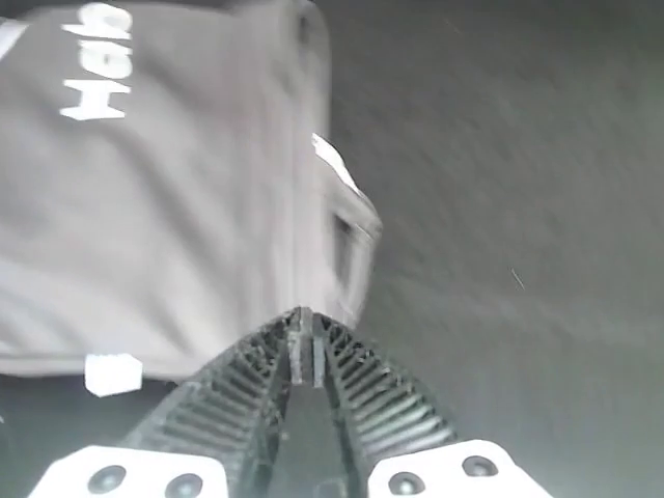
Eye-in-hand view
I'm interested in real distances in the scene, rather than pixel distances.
The distance from pixel 543,209 to pixel 471,363 is 9 cm.
The camera sees pixel 430,209 at a depth of 24 cm.
The camera's distance to pixel 329,327 comes out to 12 cm.
The distance from pixel 249,175 to pixel 368,54 is 9 cm.
Of pixel 249,175 and pixel 605,413, nearest the camera position is pixel 249,175.
The distance between the lens and pixel 368,54 is 24 cm.
The distance separating pixel 430,209 and pixel 329,327 is roughly 14 cm.
The camera is separated from pixel 471,363 by 24 cm.
